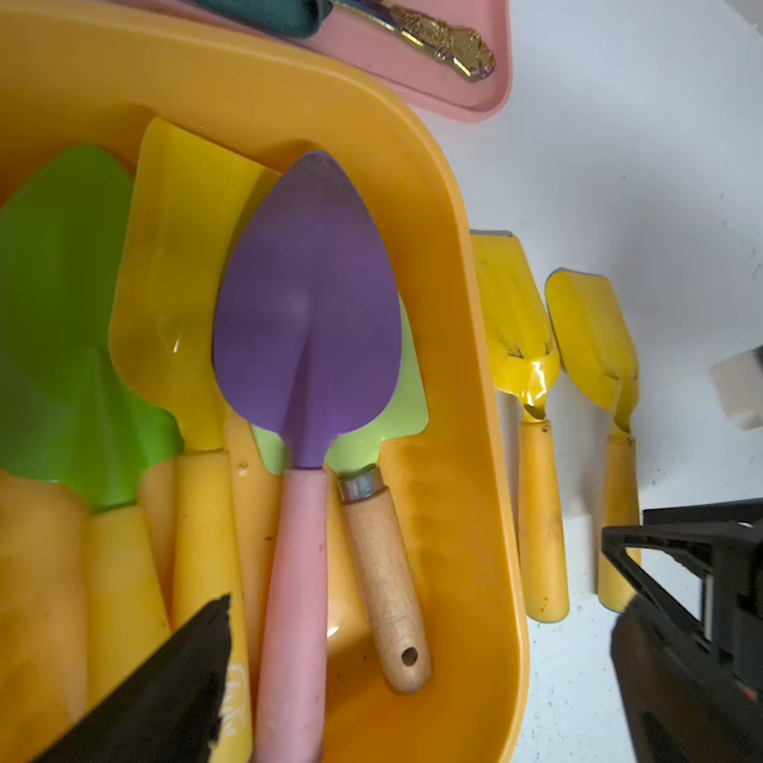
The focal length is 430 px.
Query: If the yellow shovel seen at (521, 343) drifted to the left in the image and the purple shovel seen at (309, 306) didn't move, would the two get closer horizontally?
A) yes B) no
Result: A
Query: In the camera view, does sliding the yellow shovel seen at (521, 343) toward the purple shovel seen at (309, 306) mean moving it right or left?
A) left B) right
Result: A
